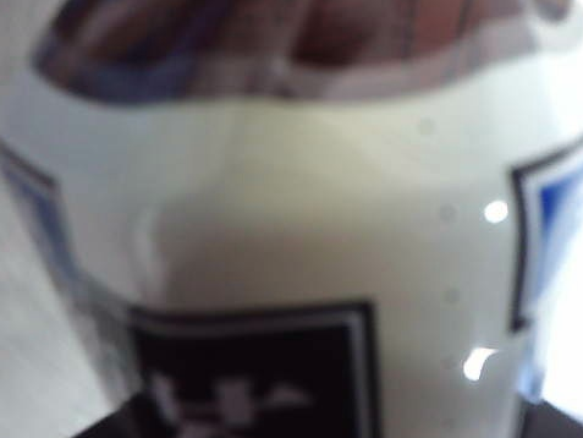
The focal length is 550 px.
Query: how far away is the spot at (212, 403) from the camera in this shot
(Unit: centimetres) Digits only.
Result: 10.1
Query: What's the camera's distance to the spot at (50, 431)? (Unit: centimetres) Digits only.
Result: 29.7
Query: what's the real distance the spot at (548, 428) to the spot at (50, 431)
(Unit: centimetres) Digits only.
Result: 28.0
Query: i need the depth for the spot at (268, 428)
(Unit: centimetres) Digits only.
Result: 19.1
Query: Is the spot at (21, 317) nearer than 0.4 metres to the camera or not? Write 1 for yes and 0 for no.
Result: 1
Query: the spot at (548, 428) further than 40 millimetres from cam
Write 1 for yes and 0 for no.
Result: 1
